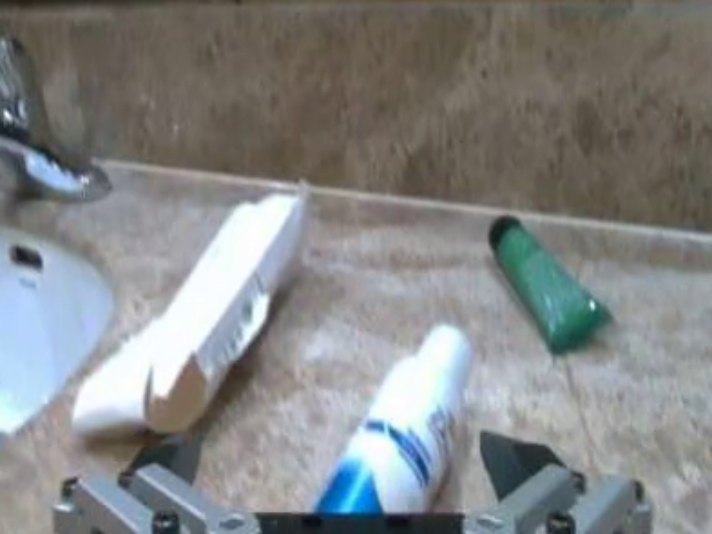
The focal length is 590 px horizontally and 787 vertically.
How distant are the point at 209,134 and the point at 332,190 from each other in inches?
5.25

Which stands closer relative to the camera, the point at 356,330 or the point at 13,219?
the point at 356,330

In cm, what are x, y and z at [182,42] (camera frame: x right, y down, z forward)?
(-16.5, -16.0, 54.4)

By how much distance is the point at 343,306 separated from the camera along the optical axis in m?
0.385

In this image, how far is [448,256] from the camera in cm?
43.1

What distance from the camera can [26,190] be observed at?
55.3 cm

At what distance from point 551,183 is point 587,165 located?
0.089 ft

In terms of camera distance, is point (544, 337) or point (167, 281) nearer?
point (544, 337)

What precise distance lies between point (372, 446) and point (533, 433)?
106 mm

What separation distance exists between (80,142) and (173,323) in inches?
16.20

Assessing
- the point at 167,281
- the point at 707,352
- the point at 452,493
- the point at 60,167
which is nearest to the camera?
the point at 452,493

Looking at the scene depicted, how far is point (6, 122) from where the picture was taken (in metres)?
0.519

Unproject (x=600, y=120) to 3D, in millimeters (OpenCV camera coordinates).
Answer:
(175, -80, 437)

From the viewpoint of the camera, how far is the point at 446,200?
19.50 inches

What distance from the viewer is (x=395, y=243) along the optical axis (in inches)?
17.74

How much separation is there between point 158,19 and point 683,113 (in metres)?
0.443

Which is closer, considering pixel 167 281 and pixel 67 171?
pixel 167 281

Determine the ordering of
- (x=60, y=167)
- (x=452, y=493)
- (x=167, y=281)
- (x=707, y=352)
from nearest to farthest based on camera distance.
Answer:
(x=452, y=493), (x=707, y=352), (x=167, y=281), (x=60, y=167)

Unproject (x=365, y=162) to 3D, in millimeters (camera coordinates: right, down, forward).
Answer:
(7, -68, 512)

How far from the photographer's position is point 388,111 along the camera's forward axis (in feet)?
1.613

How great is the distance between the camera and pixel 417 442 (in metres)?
0.235

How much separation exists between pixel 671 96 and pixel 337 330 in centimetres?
26.0

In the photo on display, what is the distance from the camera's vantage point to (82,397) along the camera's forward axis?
11.34 inches
